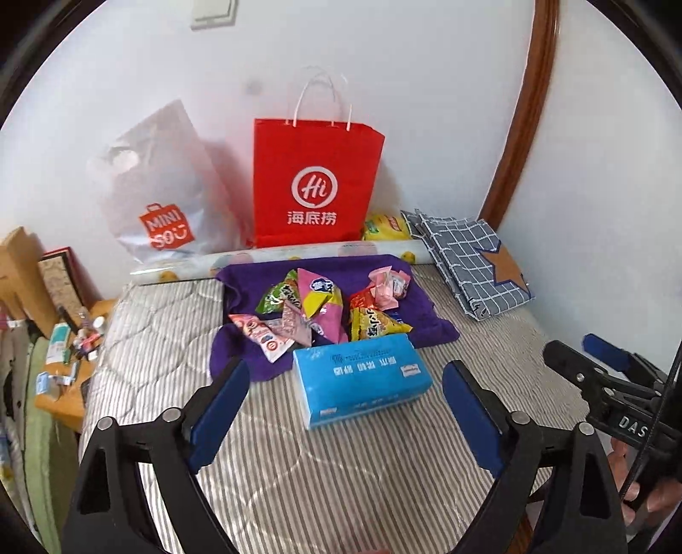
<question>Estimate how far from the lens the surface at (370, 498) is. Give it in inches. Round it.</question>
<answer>9 inches</answer>
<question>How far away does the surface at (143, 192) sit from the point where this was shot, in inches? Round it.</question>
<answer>12 inches</answer>
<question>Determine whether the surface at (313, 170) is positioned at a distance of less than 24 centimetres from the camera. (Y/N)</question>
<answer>N</answer>
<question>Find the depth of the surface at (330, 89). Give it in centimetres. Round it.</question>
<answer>41 centimetres</answer>
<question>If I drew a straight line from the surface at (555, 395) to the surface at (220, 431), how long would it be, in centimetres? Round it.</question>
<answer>54 centimetres</answer>
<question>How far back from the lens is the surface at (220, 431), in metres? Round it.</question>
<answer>0.08 metres</answer>
